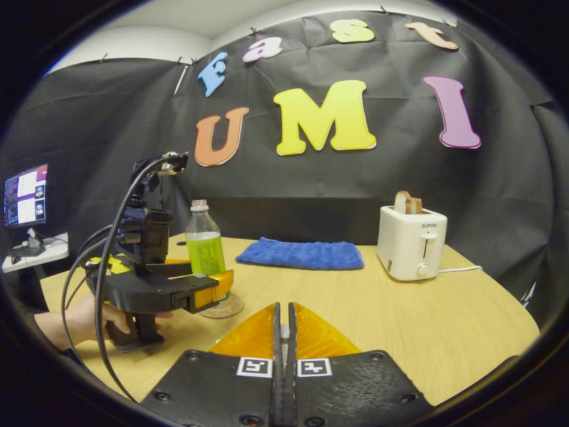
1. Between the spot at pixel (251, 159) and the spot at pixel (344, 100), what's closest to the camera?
The spot at pixel (344, 100), it seems.
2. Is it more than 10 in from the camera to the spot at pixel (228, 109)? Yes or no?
Yes
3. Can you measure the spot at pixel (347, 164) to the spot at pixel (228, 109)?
Estimated: 24 in.
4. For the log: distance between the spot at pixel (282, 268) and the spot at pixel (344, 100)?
Close to 25 in.
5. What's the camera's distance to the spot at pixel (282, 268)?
Roughly 19 in.
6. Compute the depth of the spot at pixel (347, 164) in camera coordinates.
About 23 in from the camera.
